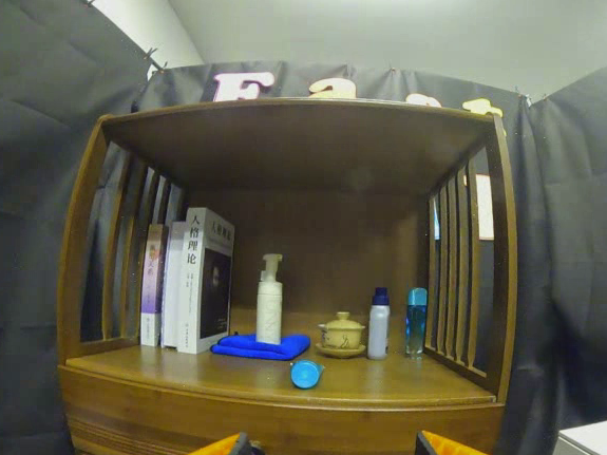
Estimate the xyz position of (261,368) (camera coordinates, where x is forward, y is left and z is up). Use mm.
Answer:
(435, 62, -219)

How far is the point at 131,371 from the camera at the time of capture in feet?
1.163

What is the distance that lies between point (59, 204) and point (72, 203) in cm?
77.9

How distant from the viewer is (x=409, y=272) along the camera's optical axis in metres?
0.685

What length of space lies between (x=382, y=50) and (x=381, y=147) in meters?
1.815

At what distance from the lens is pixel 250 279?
70.7cm

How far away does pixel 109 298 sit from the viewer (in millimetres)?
468

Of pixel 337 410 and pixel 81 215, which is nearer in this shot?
pixel 337 410

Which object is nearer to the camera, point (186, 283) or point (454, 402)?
point (454, 402)

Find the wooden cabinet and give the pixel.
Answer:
(282, 364)

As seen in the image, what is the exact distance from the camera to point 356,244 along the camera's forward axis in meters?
0.712

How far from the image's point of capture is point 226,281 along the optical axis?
667mm

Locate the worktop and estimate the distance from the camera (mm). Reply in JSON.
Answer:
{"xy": [240, 374], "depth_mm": 399}

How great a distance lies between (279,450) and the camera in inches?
11.28

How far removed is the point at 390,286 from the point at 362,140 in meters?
0.350

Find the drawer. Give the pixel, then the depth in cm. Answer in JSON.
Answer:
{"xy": [335, 437], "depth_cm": 28.5}

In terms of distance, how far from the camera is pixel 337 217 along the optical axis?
0.732m

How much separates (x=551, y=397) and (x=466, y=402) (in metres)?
1.049

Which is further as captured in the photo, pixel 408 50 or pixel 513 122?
pixel 408 50

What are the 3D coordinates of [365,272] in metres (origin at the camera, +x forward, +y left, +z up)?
(0.694, -0.127, -0.105)
